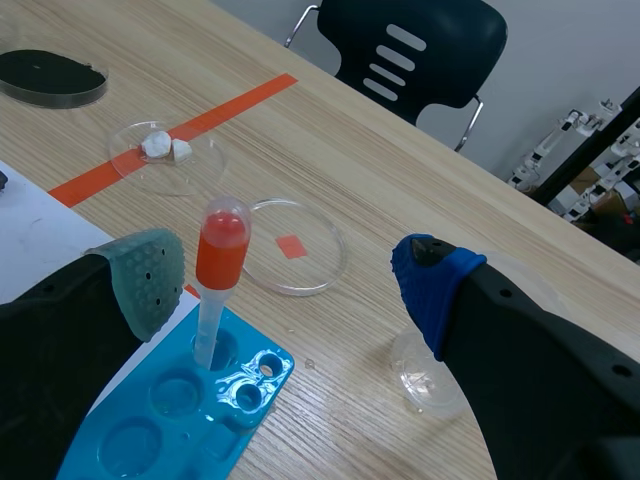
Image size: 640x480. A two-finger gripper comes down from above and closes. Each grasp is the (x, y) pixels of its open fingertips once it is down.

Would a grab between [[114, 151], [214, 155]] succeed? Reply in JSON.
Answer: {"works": true}

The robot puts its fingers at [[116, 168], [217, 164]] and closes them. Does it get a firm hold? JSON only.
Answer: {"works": false, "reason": "slips"}

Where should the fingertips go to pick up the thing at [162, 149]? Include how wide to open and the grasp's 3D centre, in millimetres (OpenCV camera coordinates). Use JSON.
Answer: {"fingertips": [[157, 170], [174, 137]], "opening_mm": 45, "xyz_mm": [-131, -69, 319]}

